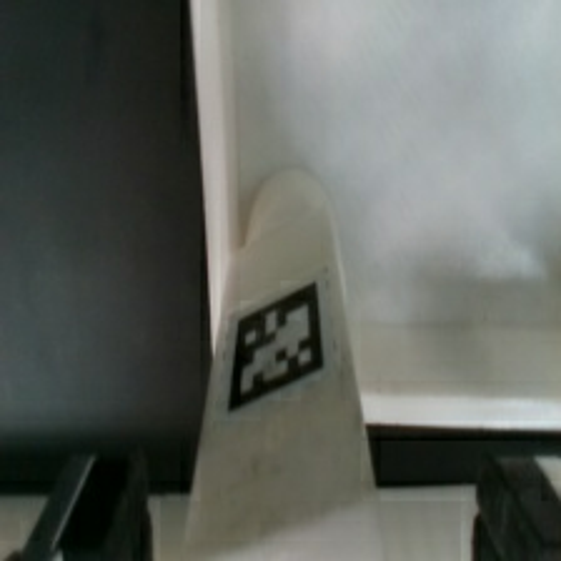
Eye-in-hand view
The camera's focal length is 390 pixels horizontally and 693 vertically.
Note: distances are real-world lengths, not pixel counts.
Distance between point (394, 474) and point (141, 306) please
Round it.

About 0.11 m.

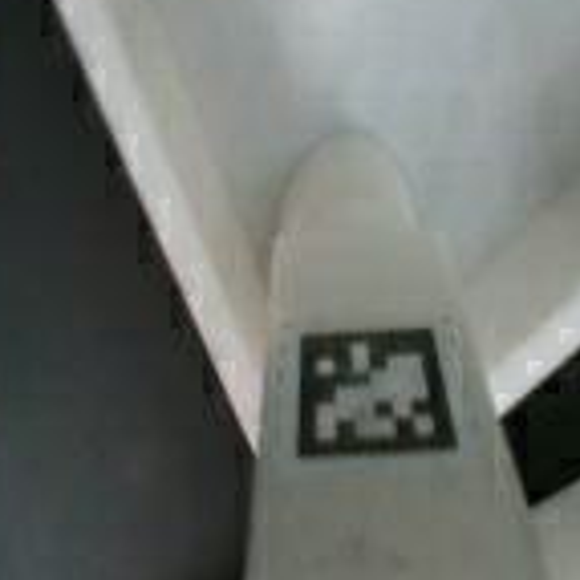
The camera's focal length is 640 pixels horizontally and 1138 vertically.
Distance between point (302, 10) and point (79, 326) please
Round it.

About 0.07 m.

